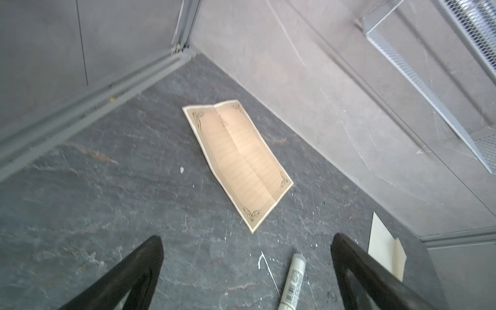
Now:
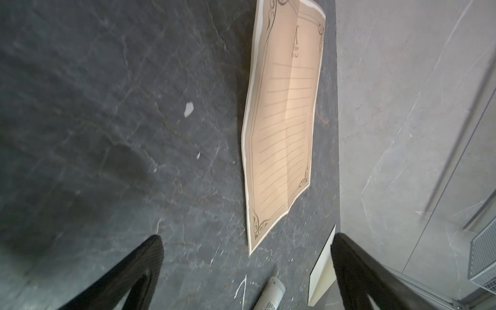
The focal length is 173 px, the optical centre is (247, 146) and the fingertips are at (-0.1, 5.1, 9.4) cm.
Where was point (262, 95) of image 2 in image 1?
[212, 149]
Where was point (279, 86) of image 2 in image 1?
[222, 141]
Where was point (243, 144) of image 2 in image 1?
[215, 173]
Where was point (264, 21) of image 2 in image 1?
[195, 125]
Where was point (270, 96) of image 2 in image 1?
[218, 147]
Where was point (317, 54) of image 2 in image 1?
[242, 116]
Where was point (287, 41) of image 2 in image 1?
[215, 123]
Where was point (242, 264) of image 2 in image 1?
[253, 243]
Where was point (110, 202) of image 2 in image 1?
[164, 210]
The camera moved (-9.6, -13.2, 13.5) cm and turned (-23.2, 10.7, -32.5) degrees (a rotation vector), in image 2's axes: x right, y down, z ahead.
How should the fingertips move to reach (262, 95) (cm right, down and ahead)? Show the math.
In image 1: (212, 149)
Lens distortion: small
With the camera's turn undone = (212, 149) rotated by (23.2, -10.7, 32.5) degrees = (199, 43)
Parallax in x = 199 - 262 = -63 px
Pixels from centre = 199 - 247 = -48 px
Depth = (focal length * move right - pixels from centre * move ahead) / parallax = (173 * (-9.6) - (-48) * 13.5) / (-63) = (-1660.8 - (-648)) / (-63) = -1012.8 / (-63) = 16.1 cm
Right of the camera: about 1.4 cm
Down from the camera: about -4.4 cm
Offset = (right, down, depth) - fingertips = (1.4, -4.4, 16.1) - (-0.1, 5.1, 9.4) = (1.5, -9.5, 6.7) cm
Would the fingertips close on that exact spot? no
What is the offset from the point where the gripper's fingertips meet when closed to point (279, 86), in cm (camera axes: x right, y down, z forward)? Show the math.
In image 1: (222, 141)
Lens distortion: small
With the camera's turn undone = (222, 141) rotated by (23.2, -10.7, 32.5) degrees = (214, 42)
Parallax in x = 214 - 279 = -65 px
Pixels from centre = 214 - 247 = -33 px
Depth = (focal length * move right - pixels from centre * move ahead) / parallax = (173 * (-9.6) - (-33) * 13.5) / (-65) = (-1660.8 - (-445.5)) / (-65) = -1215.3 / (-65) = 18.7 cm
Right of the camera: about 3.4 cm
Down from the camera: about -6.1 cm
Offset = (right, down, depth) - fingertips = (3.4, -6.1, 18.7) - (-0.1, 5.1, 9.4) = (3.5, -11.2, 9.3) cm
Would the fingertips close on that exact spot? no
